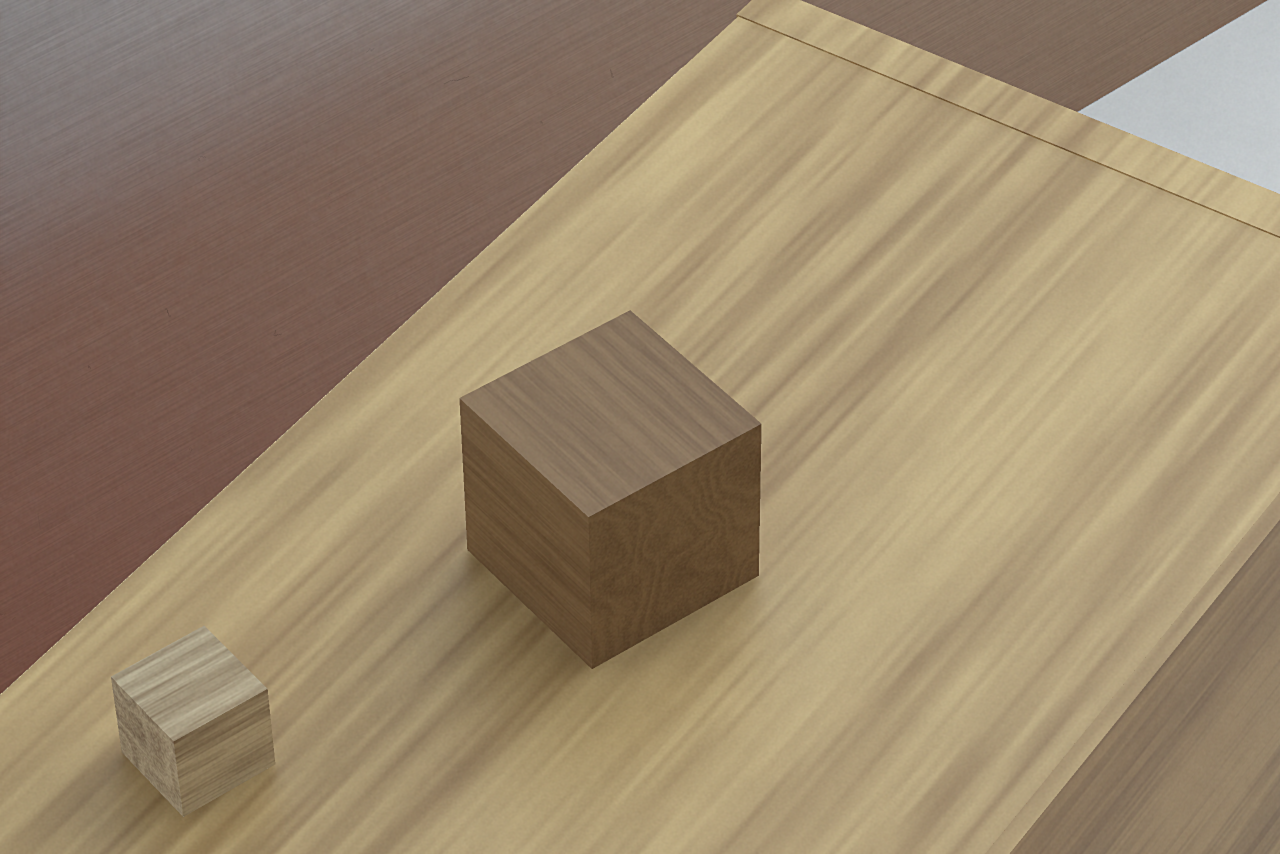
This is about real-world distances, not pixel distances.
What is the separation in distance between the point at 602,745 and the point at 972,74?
9.29 inches

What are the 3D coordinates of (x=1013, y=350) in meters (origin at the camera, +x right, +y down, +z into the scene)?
(0.084, -0.017, 0.907)

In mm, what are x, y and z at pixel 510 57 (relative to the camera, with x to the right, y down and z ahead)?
(-47, -133, 1447)

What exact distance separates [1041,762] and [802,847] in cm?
5.4

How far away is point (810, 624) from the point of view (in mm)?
845

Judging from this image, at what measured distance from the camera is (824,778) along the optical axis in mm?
813

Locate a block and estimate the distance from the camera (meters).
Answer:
(193,720), 0.796 meters

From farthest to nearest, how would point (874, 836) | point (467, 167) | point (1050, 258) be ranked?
point (467, 167) > point (1050, 258) > point (874, 836)

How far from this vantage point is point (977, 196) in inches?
37.24

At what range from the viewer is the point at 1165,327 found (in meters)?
0.91

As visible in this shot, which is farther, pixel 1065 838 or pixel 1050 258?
pixel 1050 258

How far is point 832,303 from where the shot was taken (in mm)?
919

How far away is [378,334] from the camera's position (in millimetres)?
1481

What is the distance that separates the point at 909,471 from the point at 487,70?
0.59m

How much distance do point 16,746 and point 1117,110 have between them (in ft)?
2.34

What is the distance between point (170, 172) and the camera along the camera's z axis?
4.458ft

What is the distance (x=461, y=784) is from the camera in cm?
81.3

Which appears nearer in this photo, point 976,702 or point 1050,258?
point 976,702
